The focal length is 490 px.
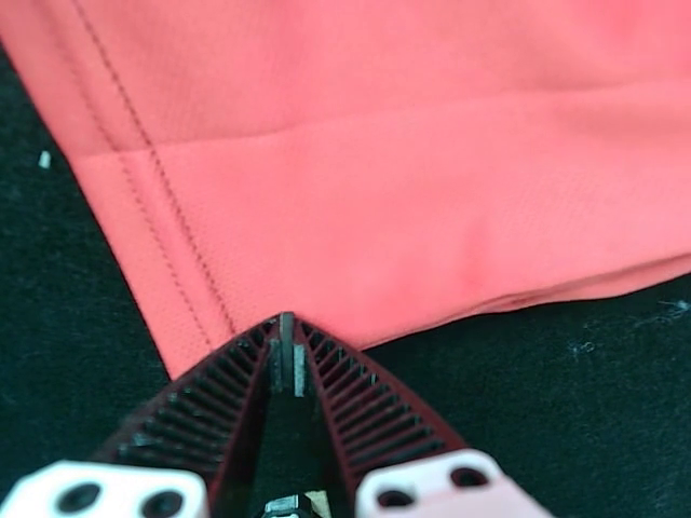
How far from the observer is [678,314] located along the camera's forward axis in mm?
161

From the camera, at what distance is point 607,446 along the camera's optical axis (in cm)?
18.4

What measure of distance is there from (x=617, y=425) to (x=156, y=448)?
16.8cm

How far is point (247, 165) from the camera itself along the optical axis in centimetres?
13.0

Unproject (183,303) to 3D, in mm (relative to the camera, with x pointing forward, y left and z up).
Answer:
(131, 40, -14)

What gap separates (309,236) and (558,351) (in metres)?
0.10

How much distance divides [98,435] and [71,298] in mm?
53

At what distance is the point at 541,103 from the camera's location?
0.460 ft

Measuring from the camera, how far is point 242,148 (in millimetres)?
130

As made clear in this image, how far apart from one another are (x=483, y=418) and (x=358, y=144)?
10.9 centimetres

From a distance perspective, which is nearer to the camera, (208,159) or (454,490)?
(454,490)

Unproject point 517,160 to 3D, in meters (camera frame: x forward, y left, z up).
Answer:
(0.141, -0.053, 0.026)

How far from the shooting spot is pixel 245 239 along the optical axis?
132 millimetres

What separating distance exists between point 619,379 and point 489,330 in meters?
0.05

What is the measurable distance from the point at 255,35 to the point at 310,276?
0.06m

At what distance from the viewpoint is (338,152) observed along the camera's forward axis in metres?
0.13

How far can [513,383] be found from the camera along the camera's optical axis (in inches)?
6.71

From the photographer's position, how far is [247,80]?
0.12 meters

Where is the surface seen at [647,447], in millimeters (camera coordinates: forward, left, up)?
(185, -119, -74)

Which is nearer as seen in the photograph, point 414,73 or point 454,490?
point 454,490

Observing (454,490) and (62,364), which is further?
(62,364)
